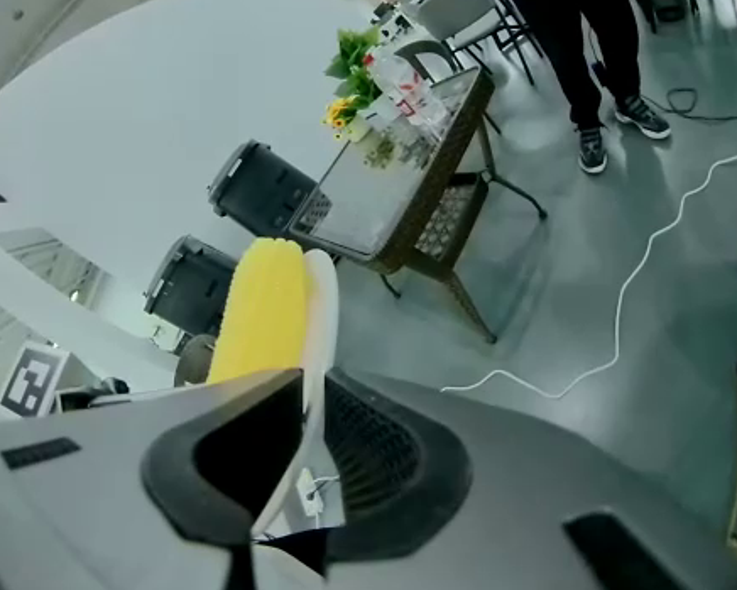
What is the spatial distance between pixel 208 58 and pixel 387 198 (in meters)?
2.25

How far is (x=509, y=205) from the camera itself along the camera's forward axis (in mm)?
1048

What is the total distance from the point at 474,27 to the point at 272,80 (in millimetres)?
1627

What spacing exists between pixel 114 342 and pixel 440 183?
74.43 inches

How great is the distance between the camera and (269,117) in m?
1.68

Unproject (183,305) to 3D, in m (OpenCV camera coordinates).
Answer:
(-1.165, 0.106, 1.375)

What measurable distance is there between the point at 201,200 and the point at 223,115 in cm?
74.0

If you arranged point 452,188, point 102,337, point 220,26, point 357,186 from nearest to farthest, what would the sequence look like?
point 357,186, point 452,188, point 102,337, point 220,26

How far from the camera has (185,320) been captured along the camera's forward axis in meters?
1.42

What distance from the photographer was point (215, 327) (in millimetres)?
1522

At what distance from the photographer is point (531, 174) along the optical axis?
3.310 feet

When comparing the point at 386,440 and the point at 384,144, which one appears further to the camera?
the point at 384,144

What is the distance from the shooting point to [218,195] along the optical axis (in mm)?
1335

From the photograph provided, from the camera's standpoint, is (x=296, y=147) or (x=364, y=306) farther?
(x=296, y=147)

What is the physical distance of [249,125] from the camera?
5.361ft

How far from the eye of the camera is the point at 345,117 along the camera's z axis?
78.4 cm

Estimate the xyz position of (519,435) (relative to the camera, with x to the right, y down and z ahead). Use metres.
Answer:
(0.041, 0.038, 0.064)

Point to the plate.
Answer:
[315,322]
